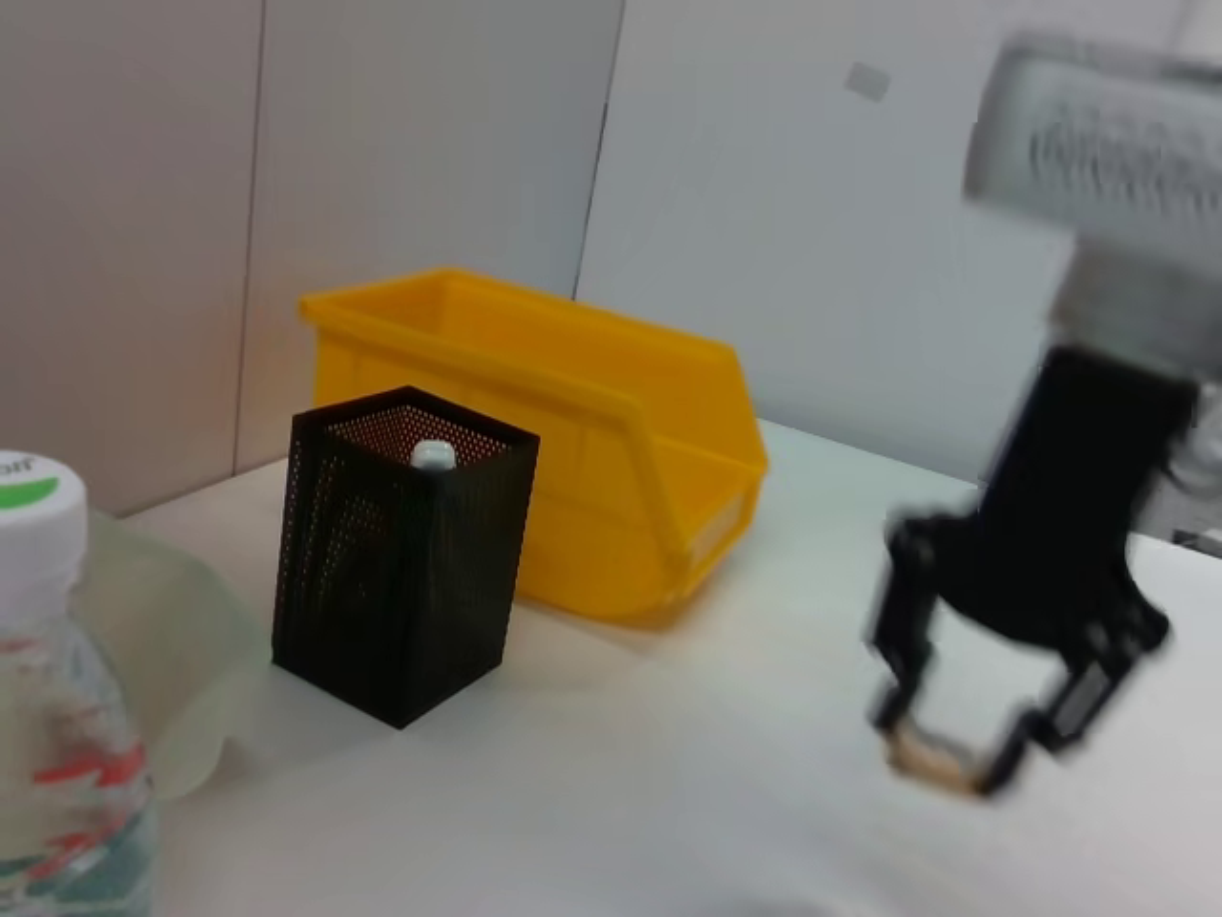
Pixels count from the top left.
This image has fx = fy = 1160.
depth relative to the camera, the white glue cap at (44, 516) vs the square black pen holder at (401, 554): farther or closer? Format: JSON
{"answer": "closer"}
To get to the yellow bin at (638, 409), which way along the depth axis does the white glue cap at (44, 516) move, closer to the camera or farther from it? Format: JSON
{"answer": "farther"}
To bring the yellow bin at (638, 409) to the white glue cap at (44, 516), should the robot move it toward the left or the right side of the image? Format: JSON
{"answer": "left"}
Hey, can you tell me if the square black pen holder at (401, 554) is narrower than 4.3 cm? Format: JSON
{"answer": false}
In the picture, would the square black pen holder at (401, 554) be moved right or left to get to the white glue cap at (44, 516)? Format: JSON
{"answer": "left"}
